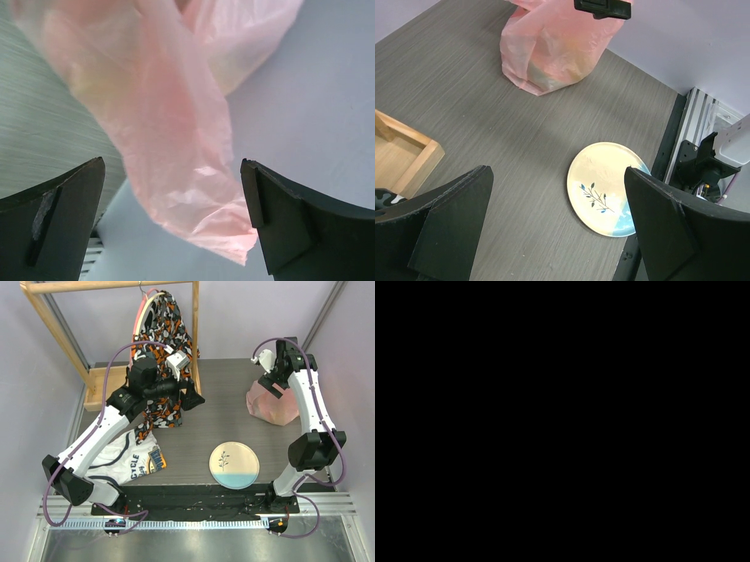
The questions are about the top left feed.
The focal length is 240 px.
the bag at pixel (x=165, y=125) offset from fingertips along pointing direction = 2 inches
